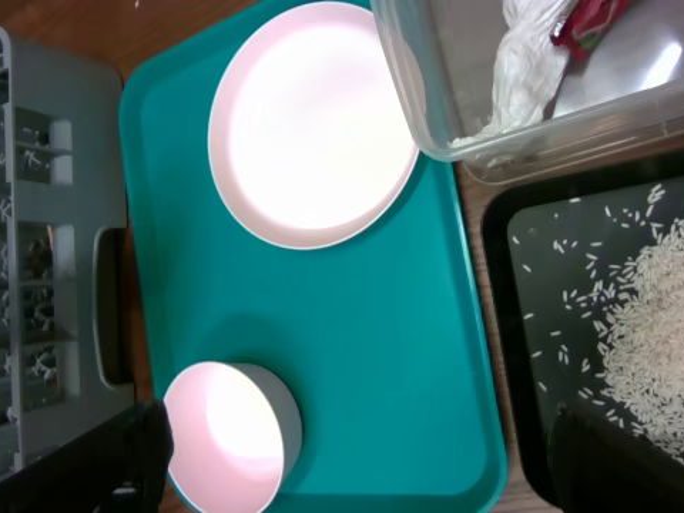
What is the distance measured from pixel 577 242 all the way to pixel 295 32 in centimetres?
26.0

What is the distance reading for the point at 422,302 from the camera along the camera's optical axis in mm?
329

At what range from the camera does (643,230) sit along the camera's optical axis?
0.267 m

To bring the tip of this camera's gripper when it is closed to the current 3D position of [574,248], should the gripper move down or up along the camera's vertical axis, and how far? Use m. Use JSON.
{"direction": "up", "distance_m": 0.039}

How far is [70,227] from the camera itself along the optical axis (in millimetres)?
424

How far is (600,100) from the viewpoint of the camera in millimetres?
274

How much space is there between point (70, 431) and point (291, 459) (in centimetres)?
21.2

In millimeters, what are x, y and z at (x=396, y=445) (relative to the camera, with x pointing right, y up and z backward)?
(41, -138, -337)

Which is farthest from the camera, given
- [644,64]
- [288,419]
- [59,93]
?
[59,93]

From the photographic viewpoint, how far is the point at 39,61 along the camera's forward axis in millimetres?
407

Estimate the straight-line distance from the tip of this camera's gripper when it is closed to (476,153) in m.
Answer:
0.168

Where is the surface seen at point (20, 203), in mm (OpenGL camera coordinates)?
(-266, 44, -390)

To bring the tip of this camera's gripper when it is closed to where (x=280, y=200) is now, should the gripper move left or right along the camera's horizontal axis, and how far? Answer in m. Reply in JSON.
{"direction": "left", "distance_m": 0.053}

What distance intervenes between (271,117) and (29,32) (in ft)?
1.250

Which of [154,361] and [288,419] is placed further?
[154,361]

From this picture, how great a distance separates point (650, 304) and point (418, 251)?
0.147 metres

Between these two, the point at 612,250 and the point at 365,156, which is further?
the point at 365,156

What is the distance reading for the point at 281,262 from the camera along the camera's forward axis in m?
0.384

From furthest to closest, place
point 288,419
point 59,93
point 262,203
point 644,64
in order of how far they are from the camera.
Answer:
point 59,93, point 262,203, point 288,419, point 644,64

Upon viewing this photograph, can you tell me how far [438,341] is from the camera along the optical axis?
0.324 metres

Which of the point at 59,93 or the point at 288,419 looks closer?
the point at 288,419

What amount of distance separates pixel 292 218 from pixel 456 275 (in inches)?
5.40

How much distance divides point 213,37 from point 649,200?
0.362 metres

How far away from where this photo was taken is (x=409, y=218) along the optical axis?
0.334 m

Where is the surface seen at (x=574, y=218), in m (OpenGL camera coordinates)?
(0.147, 0.024, -0.284)

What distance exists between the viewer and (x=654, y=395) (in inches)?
10.36

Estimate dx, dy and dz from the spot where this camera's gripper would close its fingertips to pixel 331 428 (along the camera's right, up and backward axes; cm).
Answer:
(-1.1, -10.0, -26.7)
